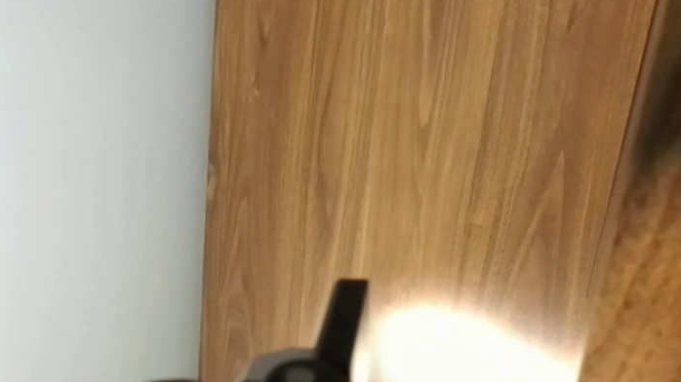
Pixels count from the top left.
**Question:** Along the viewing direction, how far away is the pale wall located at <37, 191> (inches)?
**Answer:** 31.1 in.

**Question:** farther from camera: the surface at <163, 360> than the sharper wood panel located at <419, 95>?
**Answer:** Yes.

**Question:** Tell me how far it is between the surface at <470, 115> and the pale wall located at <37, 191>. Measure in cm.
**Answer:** 48.0 cm.

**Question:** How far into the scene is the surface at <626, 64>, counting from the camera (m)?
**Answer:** 0.449 m.

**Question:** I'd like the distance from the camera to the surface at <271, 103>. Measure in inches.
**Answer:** 30.0 in.

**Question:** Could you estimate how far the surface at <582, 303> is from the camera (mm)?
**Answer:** 491 mm.

